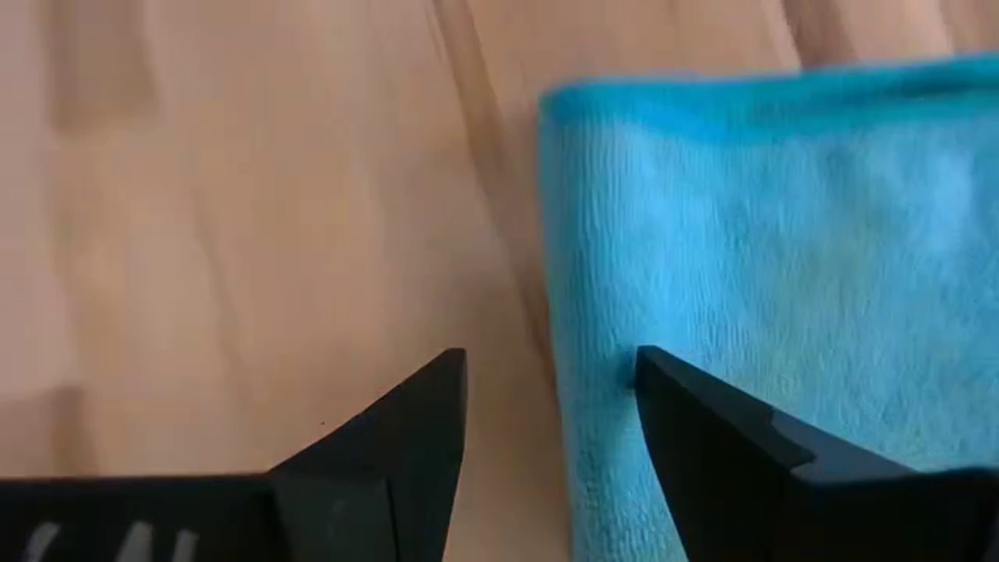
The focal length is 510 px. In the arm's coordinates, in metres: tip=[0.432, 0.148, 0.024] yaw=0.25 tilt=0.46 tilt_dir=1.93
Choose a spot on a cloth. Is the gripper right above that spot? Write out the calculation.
Cloth: at (771, 203)
Going straight down, the gripper lands at: (554, 366)
Offset right in the picture ≈ 0.057 m
Offset up in the picture ≈ 0.043 m
Picture right, in the arm's axes = (cos(yaw), sin(yaw)) = (cos(0.25), sin(0.25)) = (0.969, 0.247)
Picture up, in the arm's axes = (-sin(yaw), cos(yaw)) = (-0.247, 0.969)
Move = offset right × picture right + offset up × picture up = 0.057 × (0.969, 0.247) + 0.043 × (-0.247, 0.969) = (0.045, 0.056) m
Goal = tip + move = (0.432, 0.148) + (0.045, 0.056) = (0.477, 0.204) m
Length of the move = √(0.045² + 0.056²) = 0.072 m
Lined up (within 0.02 m)? 0.072 ≥ 0.02, so no
